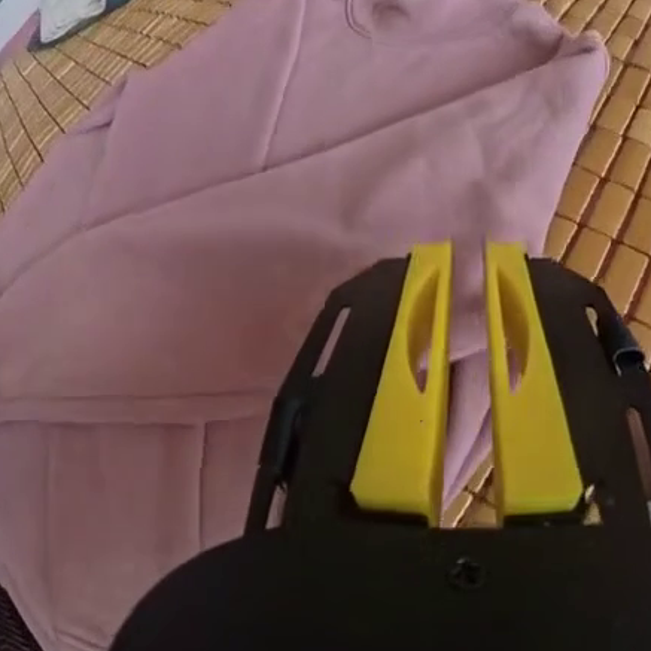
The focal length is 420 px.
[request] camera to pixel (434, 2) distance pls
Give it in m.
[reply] 0.281
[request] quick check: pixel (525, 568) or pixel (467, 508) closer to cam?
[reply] pixel (525, 568)
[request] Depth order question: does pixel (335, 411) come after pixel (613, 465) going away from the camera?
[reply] yes
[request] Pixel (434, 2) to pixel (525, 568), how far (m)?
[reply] 0.389
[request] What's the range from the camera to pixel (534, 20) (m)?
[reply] 0.241
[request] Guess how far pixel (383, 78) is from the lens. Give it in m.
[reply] 0.279
